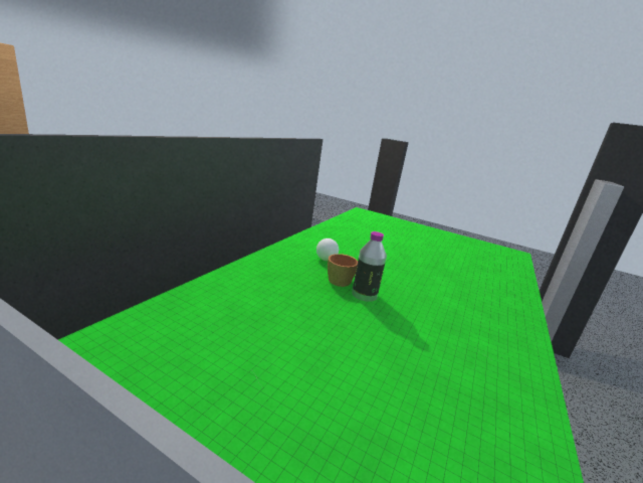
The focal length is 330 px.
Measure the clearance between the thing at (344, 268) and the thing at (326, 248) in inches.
2.3 inches

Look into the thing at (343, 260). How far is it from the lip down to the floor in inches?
2.3 inches

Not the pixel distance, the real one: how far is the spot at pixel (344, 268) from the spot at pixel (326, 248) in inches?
5.6 inches

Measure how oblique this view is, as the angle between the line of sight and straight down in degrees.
69°

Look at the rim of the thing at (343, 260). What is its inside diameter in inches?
2.8 inches

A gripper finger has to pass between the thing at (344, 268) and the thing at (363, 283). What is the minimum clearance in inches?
0.4 inches

